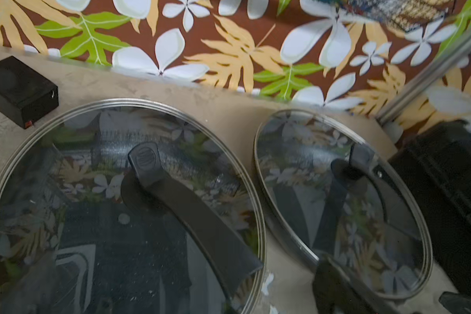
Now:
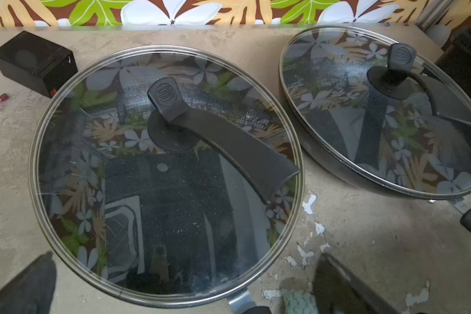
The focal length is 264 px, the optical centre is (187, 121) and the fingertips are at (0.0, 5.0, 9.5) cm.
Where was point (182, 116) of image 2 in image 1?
[157, 184]
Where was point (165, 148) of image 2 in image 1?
[135, 209]
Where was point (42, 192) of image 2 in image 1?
out of view
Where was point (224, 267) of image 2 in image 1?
out of view
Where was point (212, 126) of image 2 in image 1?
[185, 204]
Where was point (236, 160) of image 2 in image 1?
[204, 245]
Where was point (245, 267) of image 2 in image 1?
out of view
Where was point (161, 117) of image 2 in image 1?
[137, 181]
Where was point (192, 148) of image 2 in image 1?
[161, 217]
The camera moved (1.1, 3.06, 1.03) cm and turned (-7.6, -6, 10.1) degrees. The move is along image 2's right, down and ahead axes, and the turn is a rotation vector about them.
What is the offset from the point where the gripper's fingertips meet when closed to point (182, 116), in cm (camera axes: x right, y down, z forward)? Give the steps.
In image 1: (157, 184)
Lens distortion: small, but non-square pixels can throw off triangulation
Depth by eye ≈ 26.3 cm
Right of the camera = (x − centre x) × depth / focal length = (182 − 187) × 26.3 / 264 = -0.5 cm
Down from the camera = (y − centre y) × depth / focal length = (116 − 121) × 26.3 / 264 = -0.5 cm
Offset = (right, down, depth) − fingertips = (-0.5, -0.5, 26.3) − (0.0, 5.0, 9.5) = (-0.5, -5.5, 16.8) cm
Is that point where the fingertips would close? no
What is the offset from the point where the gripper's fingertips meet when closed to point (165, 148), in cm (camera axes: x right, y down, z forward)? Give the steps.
In image 1: (135, 209)
Lens distortion: small, but non-square pixels can throw off triangulation
Depth by eye ≈ 27.1 cm
Right of the camera ≈ -2.2 cm
Down from the camera ≈ 2.6 cm
Offset = (right, down, depth) − fingertips = (-2.2, 2.6, 27.1) − (0.0, 5.0, 9.5) = (-2.2, -2.4, 17.6) cm
Is that point where the fingertips would close? no
